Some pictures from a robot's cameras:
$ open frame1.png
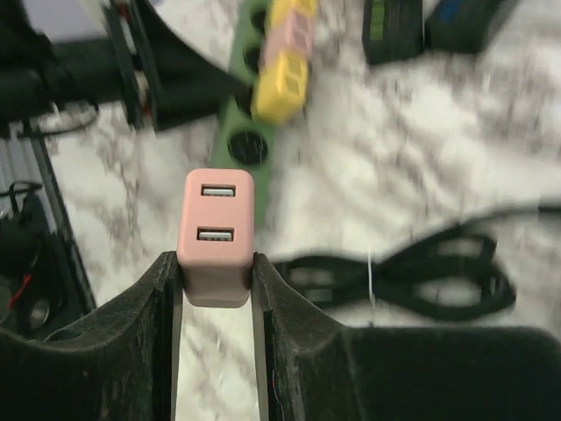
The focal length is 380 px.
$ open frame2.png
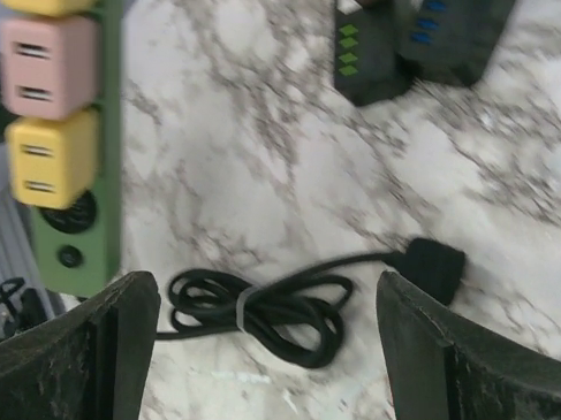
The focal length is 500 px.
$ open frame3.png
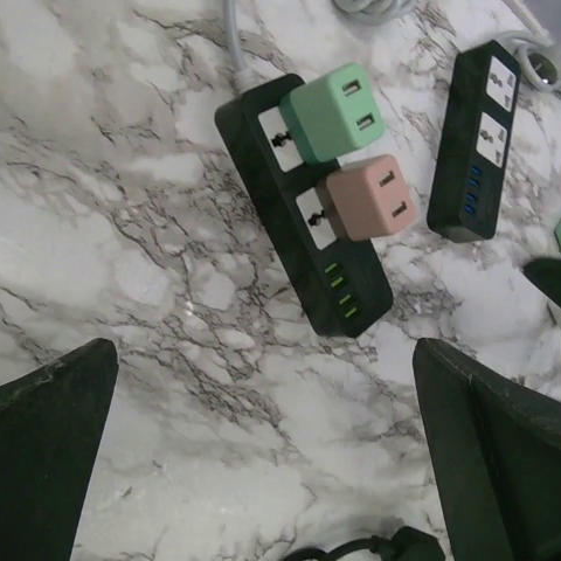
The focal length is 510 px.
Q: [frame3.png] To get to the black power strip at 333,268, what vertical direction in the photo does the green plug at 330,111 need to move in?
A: Down.
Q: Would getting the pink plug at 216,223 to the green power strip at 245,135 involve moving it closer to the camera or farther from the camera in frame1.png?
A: Farther.
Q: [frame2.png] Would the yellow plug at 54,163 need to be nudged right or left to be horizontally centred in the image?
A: Right.
